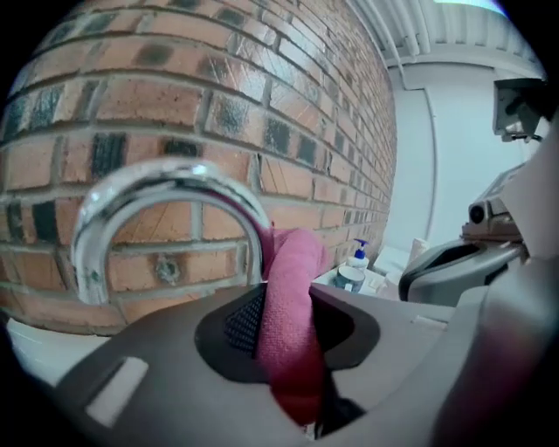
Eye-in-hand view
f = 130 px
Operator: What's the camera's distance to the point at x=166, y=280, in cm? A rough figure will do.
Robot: 12
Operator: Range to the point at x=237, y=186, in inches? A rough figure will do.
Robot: 3
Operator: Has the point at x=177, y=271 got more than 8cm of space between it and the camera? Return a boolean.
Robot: True
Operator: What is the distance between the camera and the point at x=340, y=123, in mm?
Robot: 260
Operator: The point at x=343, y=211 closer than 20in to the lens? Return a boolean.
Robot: True
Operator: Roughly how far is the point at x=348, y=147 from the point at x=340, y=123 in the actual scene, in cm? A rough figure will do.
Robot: 7
